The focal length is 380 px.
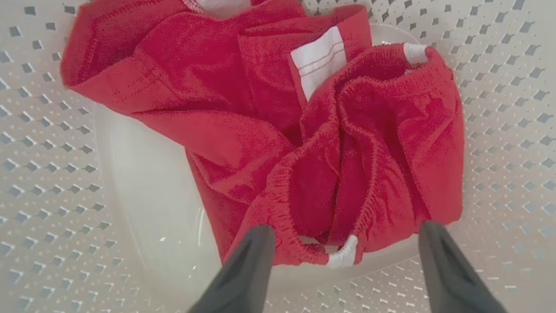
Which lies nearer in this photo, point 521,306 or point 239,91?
point 521,306

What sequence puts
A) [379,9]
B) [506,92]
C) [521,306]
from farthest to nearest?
1. [379,9]
2. [506,92]
3. [521,306]

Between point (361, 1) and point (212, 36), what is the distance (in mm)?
108

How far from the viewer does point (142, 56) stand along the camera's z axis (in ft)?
0.794

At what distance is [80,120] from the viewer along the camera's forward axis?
27.7 cm

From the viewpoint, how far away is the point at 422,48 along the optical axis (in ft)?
0.772

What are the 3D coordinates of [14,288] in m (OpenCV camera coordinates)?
(-0.118, 0.060, 0.182)

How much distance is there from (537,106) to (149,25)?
0.232 meters

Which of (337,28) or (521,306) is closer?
(521,306)

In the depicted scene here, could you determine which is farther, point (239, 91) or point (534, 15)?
point (239, 91)

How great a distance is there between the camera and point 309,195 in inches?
9.04

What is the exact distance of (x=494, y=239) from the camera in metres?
0.209

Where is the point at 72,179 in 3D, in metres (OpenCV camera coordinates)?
(-0.127, 0.015, 0.258)

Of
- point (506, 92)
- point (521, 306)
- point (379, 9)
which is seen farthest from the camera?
point (379, 9)

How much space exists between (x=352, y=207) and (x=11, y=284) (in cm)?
17.3

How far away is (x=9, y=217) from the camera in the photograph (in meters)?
0.198

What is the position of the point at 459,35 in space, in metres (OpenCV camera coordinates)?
(0.119, -0.080, 0.237)

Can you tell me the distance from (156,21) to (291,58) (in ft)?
0.274

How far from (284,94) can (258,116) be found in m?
0.022

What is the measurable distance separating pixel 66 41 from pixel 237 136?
11.2 centimetres

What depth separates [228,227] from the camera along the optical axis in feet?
0.796

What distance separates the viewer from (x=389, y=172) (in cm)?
22.6

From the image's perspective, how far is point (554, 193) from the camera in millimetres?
181
